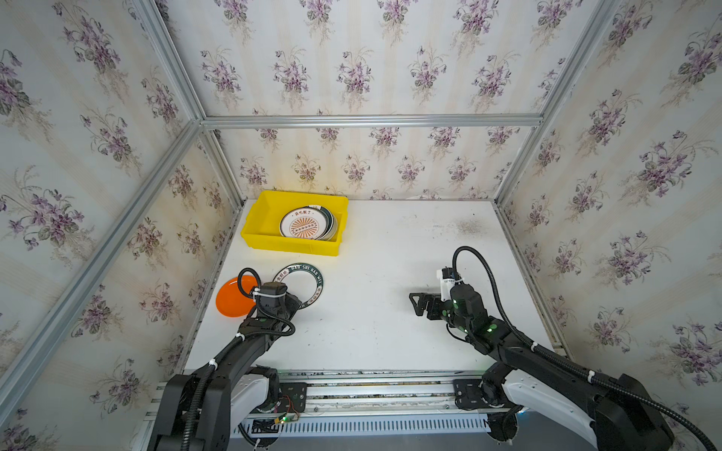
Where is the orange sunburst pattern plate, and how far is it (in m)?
(305, 223), 1.080 m
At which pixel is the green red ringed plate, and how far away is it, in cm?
(330, 230), 106.7 cm
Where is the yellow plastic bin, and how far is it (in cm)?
(264, 217), 116.7 cm
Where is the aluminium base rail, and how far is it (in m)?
(328, 395), 0.755 m
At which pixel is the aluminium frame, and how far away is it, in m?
(84, 285), 0.531 m
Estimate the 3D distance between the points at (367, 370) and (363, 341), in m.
0.081
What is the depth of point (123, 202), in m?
0.672
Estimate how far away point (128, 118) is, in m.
0.680
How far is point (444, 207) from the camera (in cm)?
123.5
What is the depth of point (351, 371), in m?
0.803
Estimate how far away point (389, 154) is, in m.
1.140
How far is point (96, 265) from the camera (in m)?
0.563
